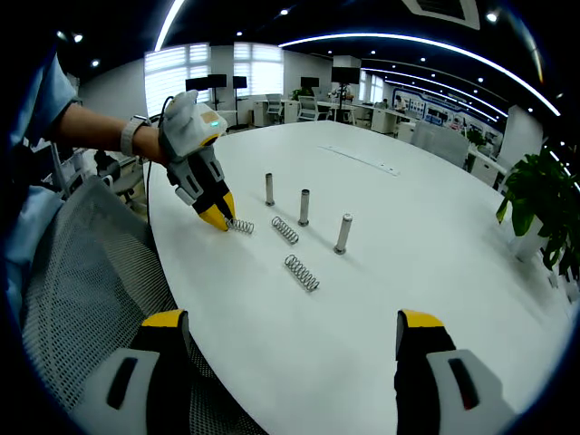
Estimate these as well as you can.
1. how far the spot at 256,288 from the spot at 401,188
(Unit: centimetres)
41.4 cm
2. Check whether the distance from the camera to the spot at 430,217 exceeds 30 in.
no
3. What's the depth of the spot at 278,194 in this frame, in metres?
0.378 m
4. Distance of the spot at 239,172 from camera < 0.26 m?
no
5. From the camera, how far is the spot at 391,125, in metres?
4.449 m
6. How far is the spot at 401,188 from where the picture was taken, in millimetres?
425 mm
